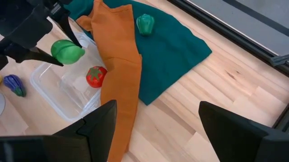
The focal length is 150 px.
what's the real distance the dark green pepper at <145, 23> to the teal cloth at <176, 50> approximately 108 mm
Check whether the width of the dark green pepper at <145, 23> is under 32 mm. nope
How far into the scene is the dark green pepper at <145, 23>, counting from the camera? approximately 387 mm
